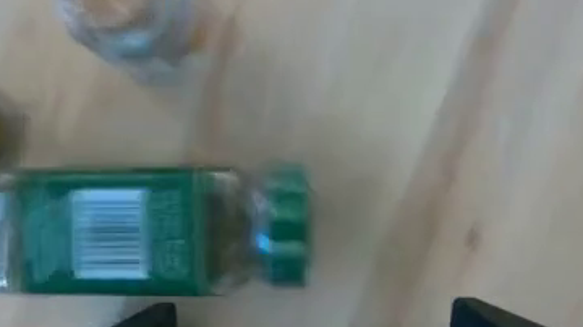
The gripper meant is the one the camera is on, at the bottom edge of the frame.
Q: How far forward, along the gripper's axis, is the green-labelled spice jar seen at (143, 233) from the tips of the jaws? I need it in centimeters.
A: 6.5 cm
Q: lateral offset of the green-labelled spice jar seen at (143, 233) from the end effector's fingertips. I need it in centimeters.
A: left: 4.8 cm
